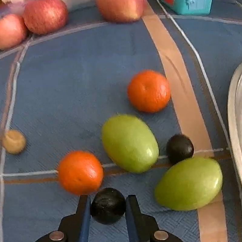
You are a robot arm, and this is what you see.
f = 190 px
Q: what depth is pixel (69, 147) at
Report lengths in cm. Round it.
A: Pixel (69, 147) sits about 17 cm away.
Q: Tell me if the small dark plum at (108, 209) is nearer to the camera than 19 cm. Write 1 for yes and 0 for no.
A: 1
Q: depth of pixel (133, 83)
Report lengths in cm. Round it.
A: 17 cm, roughly.
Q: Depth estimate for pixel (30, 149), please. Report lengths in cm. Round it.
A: It's about 18 cm away.
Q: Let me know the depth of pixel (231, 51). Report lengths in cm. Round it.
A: Maybe 21 cm.
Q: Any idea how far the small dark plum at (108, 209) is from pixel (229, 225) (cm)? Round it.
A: Estimated: 11 cm.
